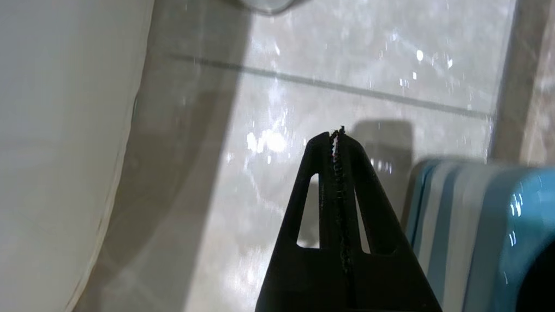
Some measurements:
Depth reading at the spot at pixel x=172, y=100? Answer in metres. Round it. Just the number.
0.31
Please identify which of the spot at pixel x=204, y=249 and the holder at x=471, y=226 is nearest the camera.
holder at x=471, y=226
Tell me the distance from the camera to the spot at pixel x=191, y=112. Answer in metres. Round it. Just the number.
0.31
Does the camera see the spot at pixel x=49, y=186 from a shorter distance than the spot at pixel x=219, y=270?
Yes
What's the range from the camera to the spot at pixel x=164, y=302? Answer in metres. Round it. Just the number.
0.31
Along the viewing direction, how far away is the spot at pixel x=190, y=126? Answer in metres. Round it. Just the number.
0.31
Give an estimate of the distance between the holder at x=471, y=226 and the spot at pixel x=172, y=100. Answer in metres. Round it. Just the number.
0.25
